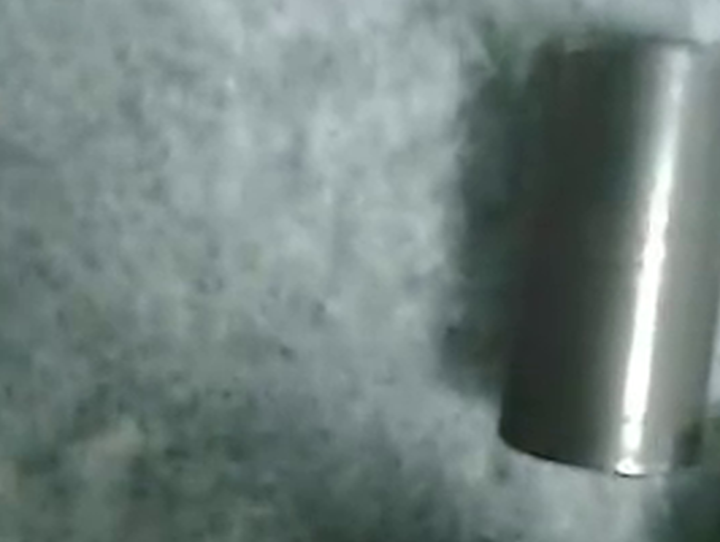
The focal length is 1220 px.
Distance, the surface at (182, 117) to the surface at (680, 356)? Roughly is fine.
55 millimeters

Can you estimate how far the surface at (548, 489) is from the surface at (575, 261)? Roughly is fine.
26 millimeters

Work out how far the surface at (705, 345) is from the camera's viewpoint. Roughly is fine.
109 millimeters

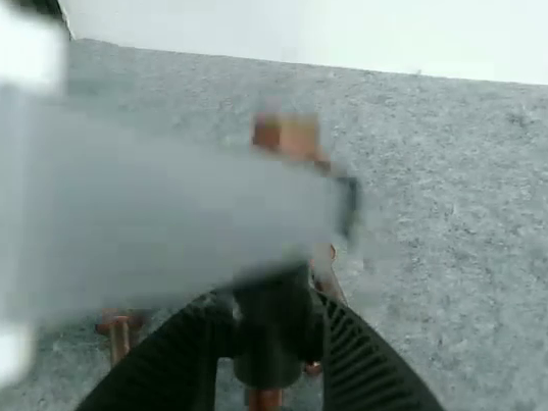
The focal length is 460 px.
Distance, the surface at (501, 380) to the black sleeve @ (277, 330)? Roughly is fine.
121 millimeters

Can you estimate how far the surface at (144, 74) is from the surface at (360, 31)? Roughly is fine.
249 millimeters

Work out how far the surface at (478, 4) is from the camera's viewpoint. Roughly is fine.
394 millimeters

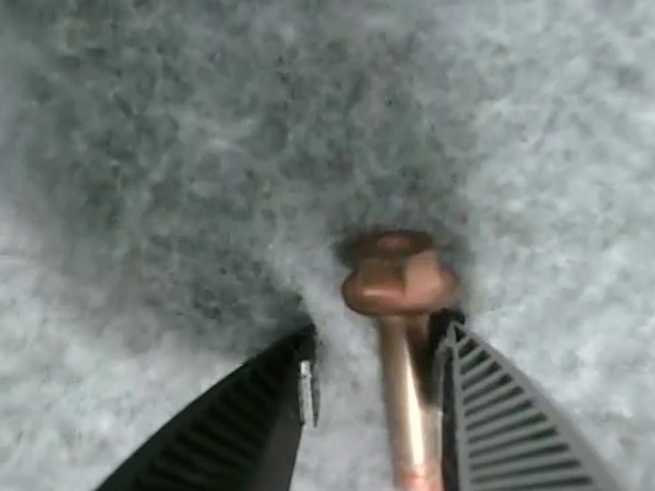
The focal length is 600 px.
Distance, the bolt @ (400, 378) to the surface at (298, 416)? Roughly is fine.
22 millimeters

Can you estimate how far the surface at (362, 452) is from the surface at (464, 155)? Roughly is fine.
66 millimeters

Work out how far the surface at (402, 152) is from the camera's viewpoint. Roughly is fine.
110 millimeters

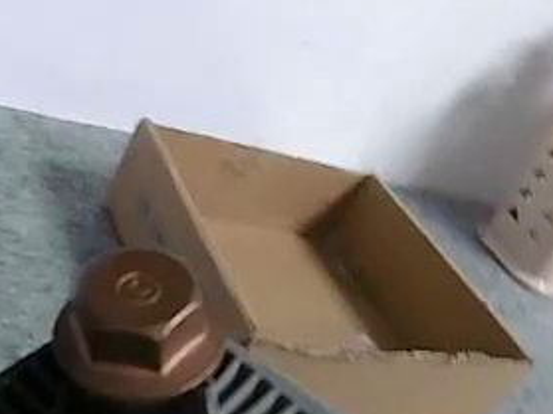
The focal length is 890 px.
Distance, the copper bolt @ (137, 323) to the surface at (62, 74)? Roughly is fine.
438 millimeters

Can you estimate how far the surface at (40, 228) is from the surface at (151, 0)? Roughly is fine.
177 millimeters

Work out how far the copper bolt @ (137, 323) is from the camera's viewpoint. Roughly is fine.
110 millimeters

